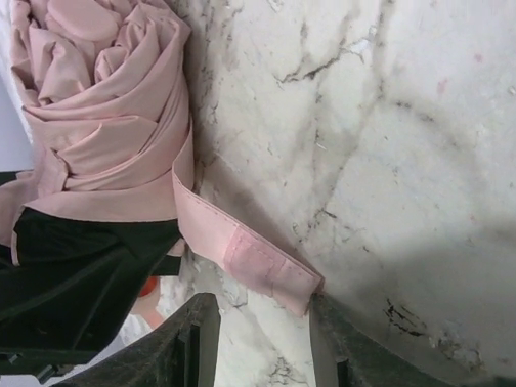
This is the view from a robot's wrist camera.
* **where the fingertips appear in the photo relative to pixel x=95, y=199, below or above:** below
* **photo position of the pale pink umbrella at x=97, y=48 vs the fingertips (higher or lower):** higher
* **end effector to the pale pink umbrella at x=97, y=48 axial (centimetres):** 5.0
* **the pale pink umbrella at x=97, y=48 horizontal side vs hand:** left
